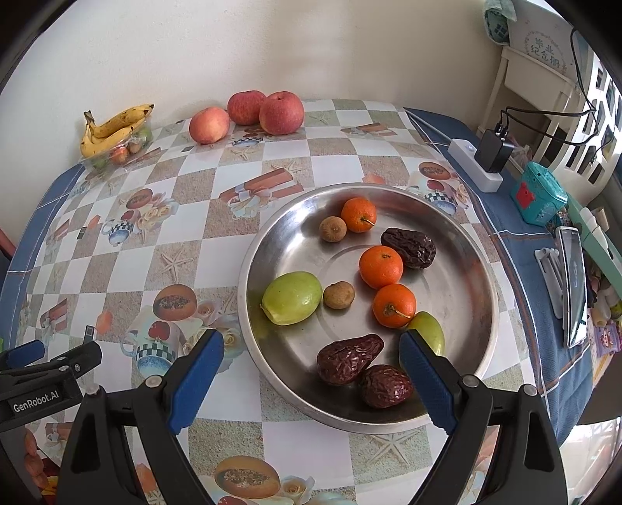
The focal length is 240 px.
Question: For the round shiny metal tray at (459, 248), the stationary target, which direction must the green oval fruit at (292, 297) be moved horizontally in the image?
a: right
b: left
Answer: a

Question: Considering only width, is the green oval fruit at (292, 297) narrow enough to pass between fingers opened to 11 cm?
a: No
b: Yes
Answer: b

